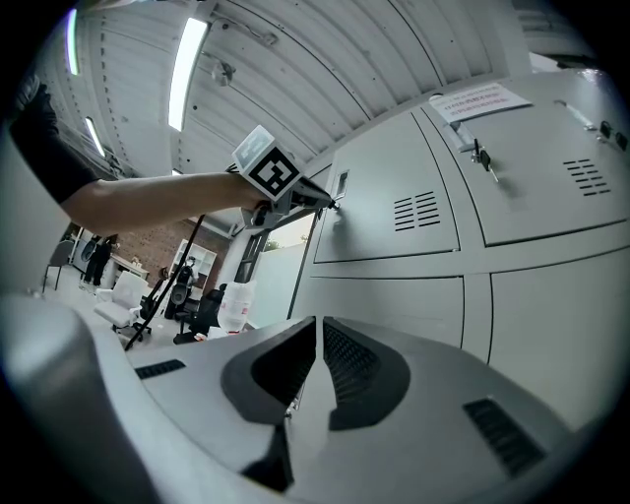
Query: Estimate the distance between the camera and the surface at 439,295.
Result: 140 millimeters
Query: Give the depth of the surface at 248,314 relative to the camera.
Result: 1283 millimeters
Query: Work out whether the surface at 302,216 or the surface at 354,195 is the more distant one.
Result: The surface at 302,216
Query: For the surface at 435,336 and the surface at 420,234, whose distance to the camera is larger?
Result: The surface at 420,234
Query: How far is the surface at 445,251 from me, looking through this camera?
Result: 154 millimeters
